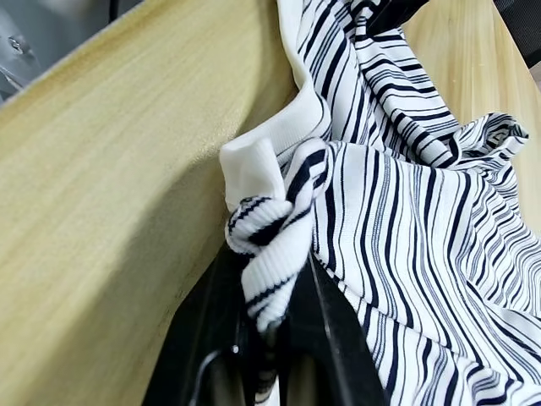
how much further back is point 446,187 compared to point 24,263
[a] 16.9 cm
[b] 9.0 cm
b

In this picture, how far from the camera is point 442,191?
[a] 5.7 cm
[b] 24.3 cm
[c] 9.3 cm
[d] 15.0 cm
d

Give me the range from the camera to point 290,56.
[a] 12.1 cm
[b] 18.9 cm
a

Please tell me the depth of point 329,254 as seen from the camera.
[a] 31.8 cm
[b] 17.8 cm
[c] 56.6 cm
[d] 10.0 cm
d

